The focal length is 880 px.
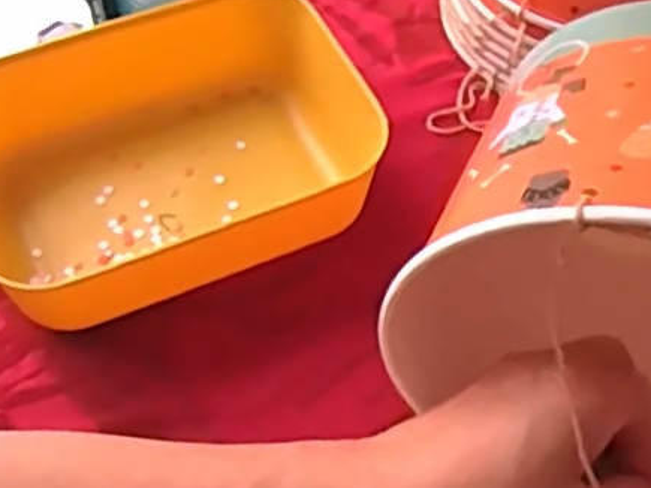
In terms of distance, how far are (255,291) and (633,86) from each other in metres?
0.19

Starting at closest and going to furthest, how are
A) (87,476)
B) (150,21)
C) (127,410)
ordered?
(87,476), (127,410), (150,21)

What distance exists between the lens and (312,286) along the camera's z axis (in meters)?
0.42

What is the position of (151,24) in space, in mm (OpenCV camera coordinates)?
(-88, -111, 440)

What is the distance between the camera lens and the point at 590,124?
11.55 inches

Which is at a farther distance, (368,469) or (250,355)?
(250,355)

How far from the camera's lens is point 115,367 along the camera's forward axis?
1.279 ft

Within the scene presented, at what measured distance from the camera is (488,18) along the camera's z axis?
0.47m

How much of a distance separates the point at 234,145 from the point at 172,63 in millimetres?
54

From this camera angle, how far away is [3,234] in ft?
1.34

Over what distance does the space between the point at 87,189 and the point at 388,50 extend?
0.629ft

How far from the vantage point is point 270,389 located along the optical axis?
39.0 centimetres

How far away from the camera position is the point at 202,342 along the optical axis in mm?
397

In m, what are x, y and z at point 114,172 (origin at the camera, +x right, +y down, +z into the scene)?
(-0.110, -0.037, 0.450)

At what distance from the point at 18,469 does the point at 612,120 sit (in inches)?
9.18

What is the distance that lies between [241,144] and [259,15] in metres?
0.07

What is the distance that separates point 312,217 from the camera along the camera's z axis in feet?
1.31

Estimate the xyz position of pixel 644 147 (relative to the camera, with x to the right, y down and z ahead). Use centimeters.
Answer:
(9.7, -2.9, 27.6)

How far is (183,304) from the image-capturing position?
40.7 cm

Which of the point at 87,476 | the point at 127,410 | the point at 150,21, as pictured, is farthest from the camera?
the point at 150,21

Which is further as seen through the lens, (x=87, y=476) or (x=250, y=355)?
(x=250, y=355)

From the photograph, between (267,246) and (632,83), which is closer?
(632,83)
